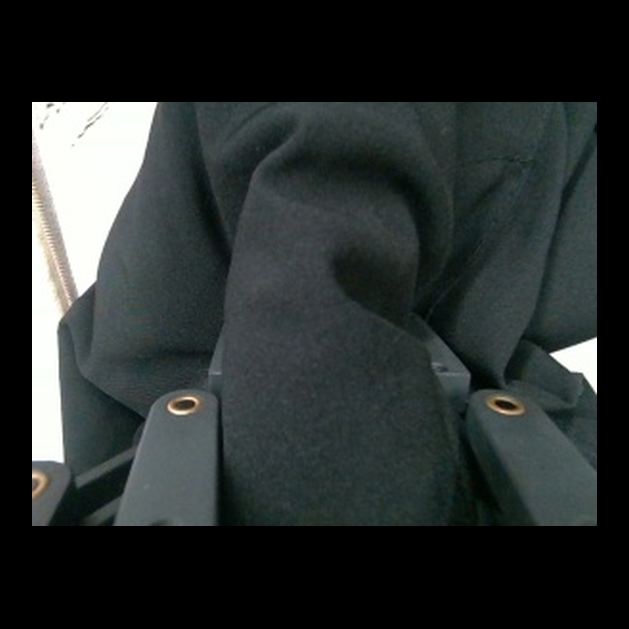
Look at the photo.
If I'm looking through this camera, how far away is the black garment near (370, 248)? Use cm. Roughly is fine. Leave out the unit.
7

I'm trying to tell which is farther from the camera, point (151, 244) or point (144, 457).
point (151, 244)

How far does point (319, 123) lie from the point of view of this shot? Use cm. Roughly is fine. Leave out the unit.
8

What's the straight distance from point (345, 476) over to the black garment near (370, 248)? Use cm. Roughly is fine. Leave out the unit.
4

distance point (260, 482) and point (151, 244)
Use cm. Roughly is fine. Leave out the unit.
7

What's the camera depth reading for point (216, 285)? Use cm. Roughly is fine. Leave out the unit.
11

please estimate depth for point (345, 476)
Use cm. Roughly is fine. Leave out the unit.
6

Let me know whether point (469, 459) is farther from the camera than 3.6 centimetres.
yes

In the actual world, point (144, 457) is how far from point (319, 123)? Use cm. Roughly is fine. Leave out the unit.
6

